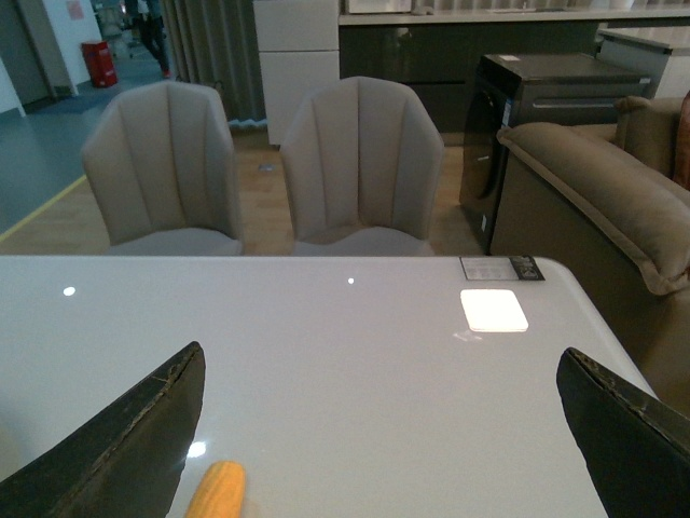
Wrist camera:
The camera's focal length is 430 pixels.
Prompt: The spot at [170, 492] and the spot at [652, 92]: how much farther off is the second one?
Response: I'd say 1495 millimetres.

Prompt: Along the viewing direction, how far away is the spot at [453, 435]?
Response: It's 492 millimetres away.

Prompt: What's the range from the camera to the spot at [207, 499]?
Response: Looks like 375 millimetres.

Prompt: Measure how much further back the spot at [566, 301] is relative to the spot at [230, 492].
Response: My estimate is 323 millimetres.

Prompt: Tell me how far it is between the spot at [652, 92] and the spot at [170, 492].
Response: Estimated: 2023 millimetres.

